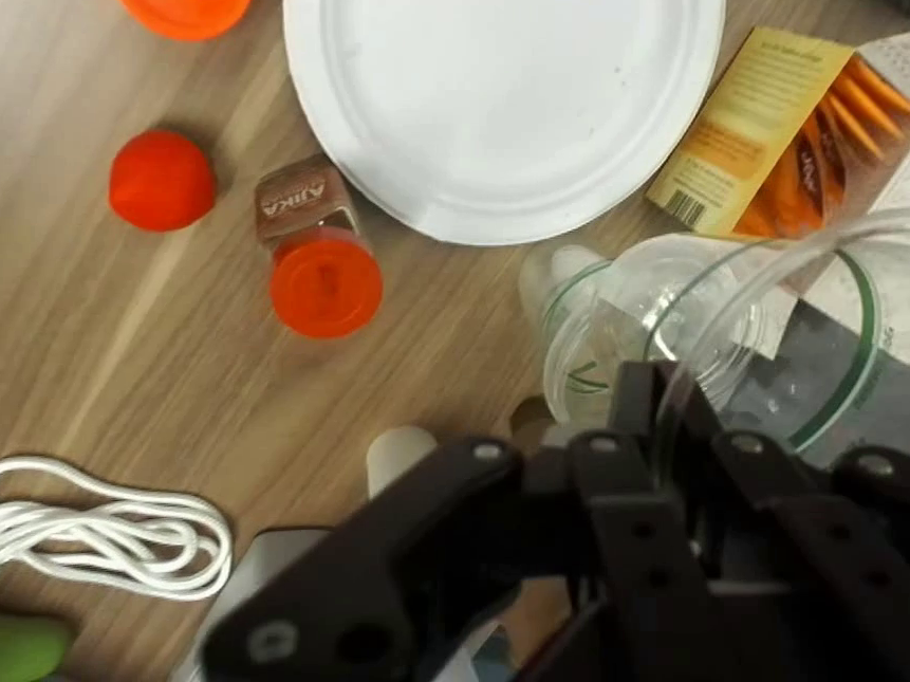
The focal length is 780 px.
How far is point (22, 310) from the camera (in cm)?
38.0
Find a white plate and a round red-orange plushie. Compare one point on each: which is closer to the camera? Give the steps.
White plate: at (501, 40), depth ≈ 38.9 cm
Round red-orange plushie: at (163, 186), depth ≈ 33.3 cm
Compare the depths: 33.3 < 38.9
Answer: round red-orange plushie
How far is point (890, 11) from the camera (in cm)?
44.8
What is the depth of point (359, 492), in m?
0.491
